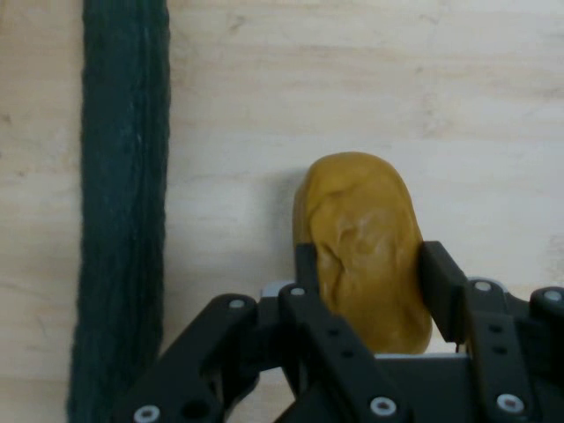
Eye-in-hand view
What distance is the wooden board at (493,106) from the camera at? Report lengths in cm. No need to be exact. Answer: Roughly 27 cm from the viewpoint.
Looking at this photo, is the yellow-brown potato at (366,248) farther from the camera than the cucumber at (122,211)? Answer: nope
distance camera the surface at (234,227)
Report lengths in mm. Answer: I'd say 256 mm.
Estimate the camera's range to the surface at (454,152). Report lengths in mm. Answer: Estimated at 267 mm.
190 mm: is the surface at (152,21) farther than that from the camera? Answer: yep
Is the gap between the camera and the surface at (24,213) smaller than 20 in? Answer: yep
